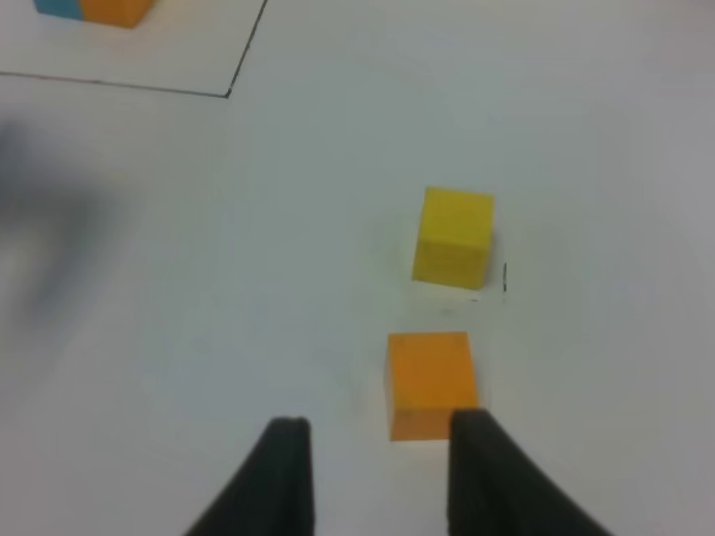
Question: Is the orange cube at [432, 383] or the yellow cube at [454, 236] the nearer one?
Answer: The orange cube is nearer the lens.

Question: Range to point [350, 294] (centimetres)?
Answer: Roughly 43.6 centimetres from the viewpoint.

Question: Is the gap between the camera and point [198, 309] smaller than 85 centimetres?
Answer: Yep

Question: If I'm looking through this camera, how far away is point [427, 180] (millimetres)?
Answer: Estimated at 496 millimetres.

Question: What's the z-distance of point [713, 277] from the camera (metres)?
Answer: 0.455 metres from the camera.

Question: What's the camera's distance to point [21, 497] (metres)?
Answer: Its depth is about 0.355 metres.

